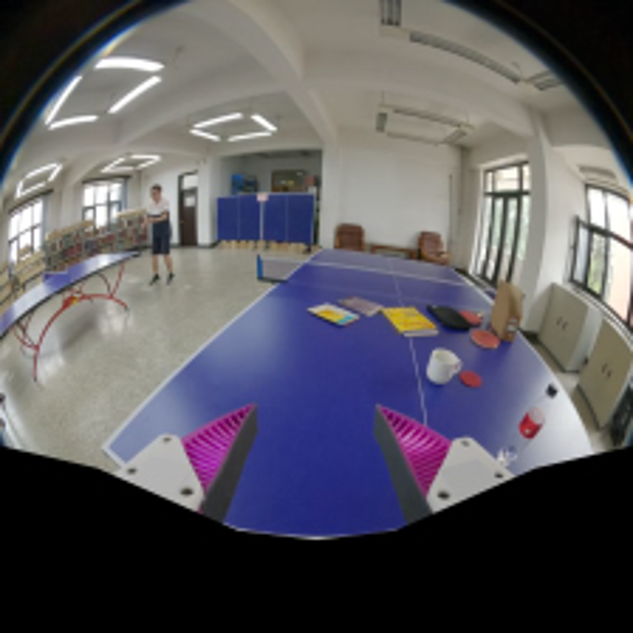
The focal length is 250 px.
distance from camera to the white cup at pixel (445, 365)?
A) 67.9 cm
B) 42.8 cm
A)
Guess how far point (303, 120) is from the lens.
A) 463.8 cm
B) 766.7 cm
A)
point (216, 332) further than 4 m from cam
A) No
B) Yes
A)
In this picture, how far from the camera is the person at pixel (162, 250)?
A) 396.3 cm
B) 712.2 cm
A)
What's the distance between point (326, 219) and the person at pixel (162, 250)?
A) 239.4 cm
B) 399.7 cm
B)
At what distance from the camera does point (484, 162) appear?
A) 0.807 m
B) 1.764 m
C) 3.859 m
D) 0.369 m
C)
